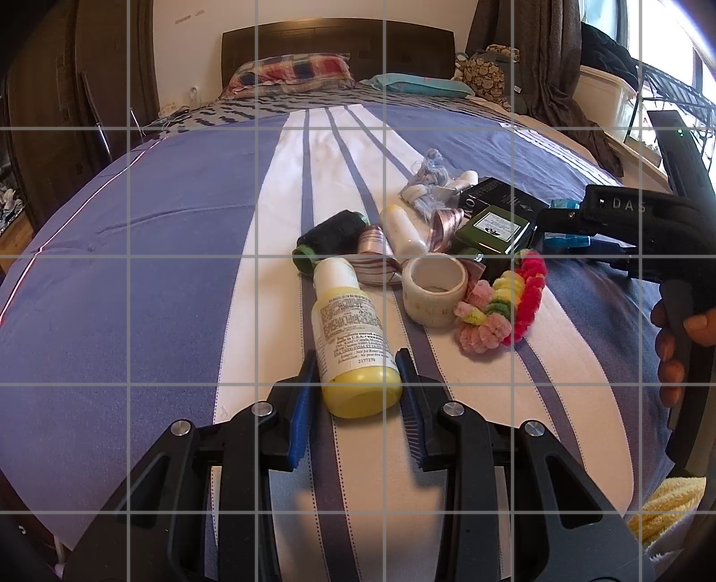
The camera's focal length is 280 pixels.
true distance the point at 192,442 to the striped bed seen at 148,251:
201 millimetres.
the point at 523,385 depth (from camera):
108 millimetres.
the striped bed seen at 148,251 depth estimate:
185 millimetres.
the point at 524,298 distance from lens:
120 millimetres.
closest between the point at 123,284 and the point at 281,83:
The point at 123,284.
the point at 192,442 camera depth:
57 millimetres.
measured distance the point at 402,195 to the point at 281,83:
1288 millimetres.
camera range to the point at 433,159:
224 millimetres.
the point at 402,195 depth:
227 millimetres.
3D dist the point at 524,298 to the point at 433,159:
161 millimetres.
